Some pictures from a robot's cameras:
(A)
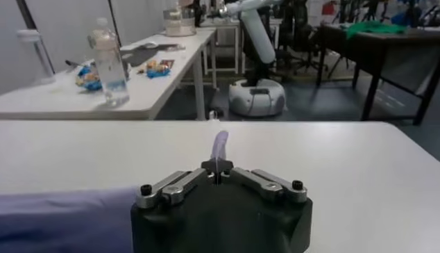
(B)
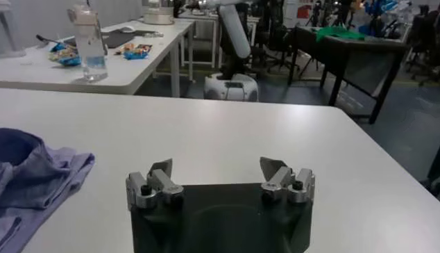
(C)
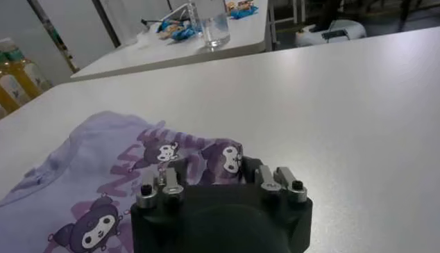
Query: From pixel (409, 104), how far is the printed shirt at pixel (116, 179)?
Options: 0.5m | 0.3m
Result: 0.3m
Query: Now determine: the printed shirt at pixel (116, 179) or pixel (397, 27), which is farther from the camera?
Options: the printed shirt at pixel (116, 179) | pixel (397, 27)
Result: pixel (397, 27)
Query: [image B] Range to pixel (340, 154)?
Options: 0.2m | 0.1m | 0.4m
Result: 0.4m
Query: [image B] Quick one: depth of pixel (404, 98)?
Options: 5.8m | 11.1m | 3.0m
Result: 3.0m
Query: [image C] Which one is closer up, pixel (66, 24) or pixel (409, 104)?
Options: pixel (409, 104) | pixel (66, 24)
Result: pixel (409, 104)
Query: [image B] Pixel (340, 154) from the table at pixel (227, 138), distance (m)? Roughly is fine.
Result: 0.2m.
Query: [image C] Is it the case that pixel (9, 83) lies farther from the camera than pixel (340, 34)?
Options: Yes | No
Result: No
